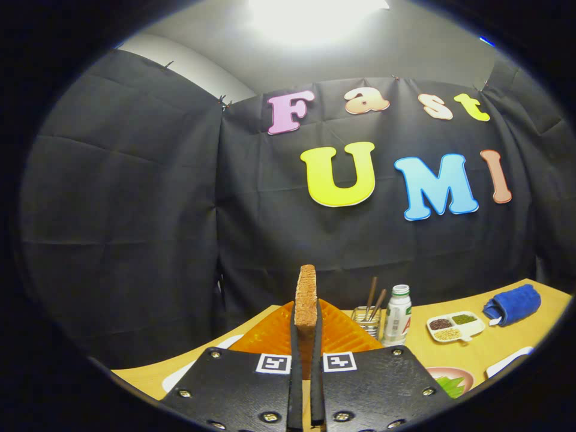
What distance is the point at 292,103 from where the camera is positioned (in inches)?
36.69

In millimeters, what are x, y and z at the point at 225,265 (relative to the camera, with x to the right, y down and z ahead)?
(-304, 266, 881)

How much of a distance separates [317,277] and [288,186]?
0.442m

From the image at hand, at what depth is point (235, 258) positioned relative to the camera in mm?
864

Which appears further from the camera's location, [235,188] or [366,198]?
[235,188]

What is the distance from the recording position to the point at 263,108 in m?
0.980

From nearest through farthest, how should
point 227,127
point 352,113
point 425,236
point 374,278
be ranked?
point 374,278
point 425,236
point 352,113
point 227,127

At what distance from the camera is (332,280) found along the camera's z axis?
70.3cm

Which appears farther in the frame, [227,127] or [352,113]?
[227,127]

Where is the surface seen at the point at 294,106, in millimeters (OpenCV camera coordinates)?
(18, -684, 915)

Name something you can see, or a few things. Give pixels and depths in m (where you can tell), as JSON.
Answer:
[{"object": "table", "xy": [494, 345]}, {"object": "rolled blue cloth", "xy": [513, 303]}, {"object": "white bottle", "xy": [398, 315], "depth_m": 0.308}, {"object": "plate", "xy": [456, 373]}]

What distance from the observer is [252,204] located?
0.868 metres

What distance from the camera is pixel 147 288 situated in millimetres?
527

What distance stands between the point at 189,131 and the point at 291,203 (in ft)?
2.132

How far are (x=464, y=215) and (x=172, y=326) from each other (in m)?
1.281

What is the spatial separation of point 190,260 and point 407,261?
86.7cm

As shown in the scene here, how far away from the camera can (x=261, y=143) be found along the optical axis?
3.051 ft

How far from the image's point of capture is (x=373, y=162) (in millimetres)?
729
